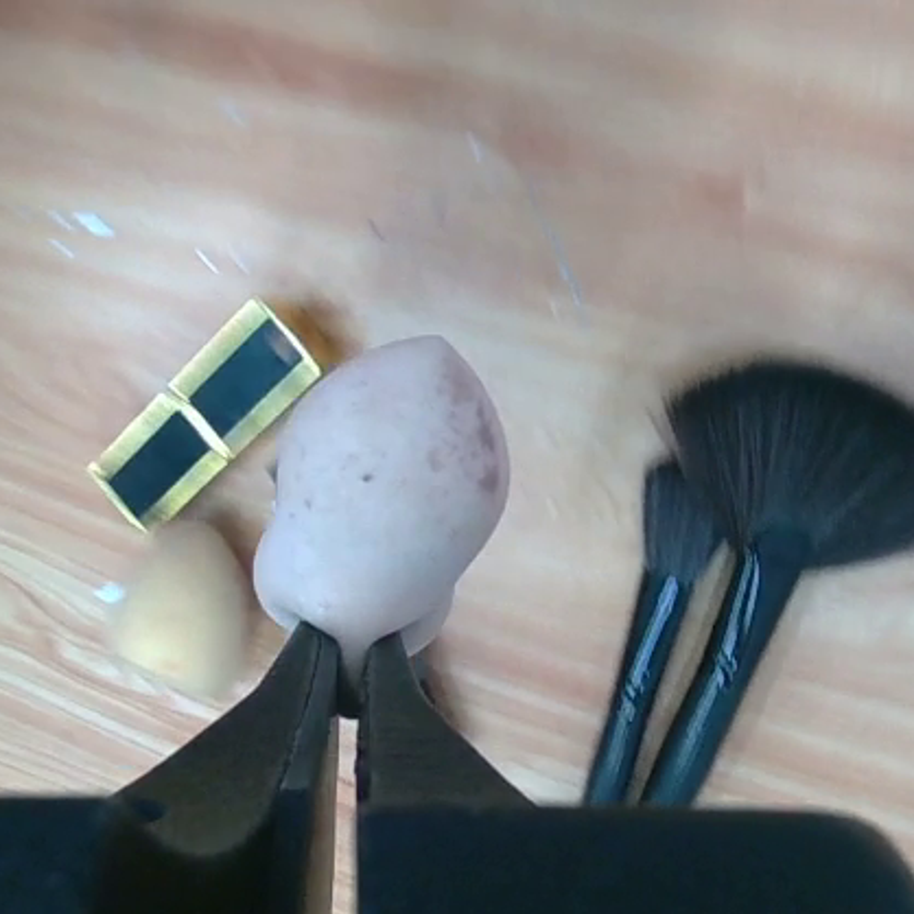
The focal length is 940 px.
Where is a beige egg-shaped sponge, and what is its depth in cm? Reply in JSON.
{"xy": [182, 613], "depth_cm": 26.0}
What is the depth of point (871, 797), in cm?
24.9
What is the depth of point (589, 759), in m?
0.27
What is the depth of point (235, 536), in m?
0.29
